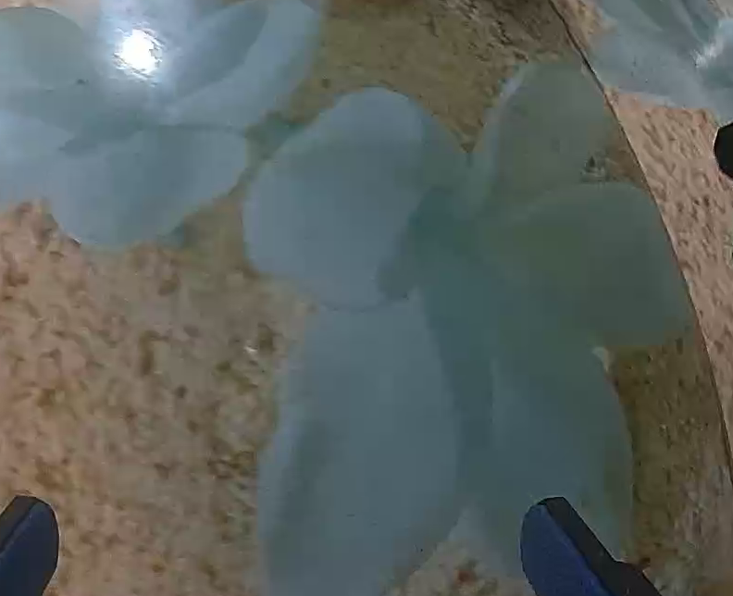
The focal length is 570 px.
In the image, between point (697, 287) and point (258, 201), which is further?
point (697, 287)

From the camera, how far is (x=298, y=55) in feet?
0.682

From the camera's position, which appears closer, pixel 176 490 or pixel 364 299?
pixel 176 490

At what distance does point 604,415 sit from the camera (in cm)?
19.0

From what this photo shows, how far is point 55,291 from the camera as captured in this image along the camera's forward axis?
0.164m

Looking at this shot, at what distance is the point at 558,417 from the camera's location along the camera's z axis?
18.6 centimetres

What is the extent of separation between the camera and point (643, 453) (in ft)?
0.623

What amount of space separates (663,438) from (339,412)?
4.99 inches

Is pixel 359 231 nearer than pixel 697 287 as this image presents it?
Yes

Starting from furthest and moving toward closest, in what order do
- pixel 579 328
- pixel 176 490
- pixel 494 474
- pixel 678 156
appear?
pixel 678 156, pixel 579 328, pixel 494 474, pixel 176 490

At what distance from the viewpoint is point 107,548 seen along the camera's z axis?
5.73 inches

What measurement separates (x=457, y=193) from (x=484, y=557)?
0.126 m

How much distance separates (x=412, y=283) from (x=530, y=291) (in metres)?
0.044

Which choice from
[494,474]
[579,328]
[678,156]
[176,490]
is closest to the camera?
[176,490]

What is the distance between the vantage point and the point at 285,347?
174 millimetres

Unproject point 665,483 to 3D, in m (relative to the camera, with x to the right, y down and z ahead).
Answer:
(0.117, 0.068, 0.188)

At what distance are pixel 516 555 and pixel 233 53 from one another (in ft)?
0.686

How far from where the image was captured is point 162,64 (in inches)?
7.72

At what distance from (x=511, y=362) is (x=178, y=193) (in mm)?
126

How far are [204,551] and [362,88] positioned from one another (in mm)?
172

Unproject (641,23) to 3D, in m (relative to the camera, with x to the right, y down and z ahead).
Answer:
(0.157, -0.154, 0.264)

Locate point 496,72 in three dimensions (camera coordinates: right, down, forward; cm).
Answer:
(5.7, -9.6, 22.6)

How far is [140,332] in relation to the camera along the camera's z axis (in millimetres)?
166
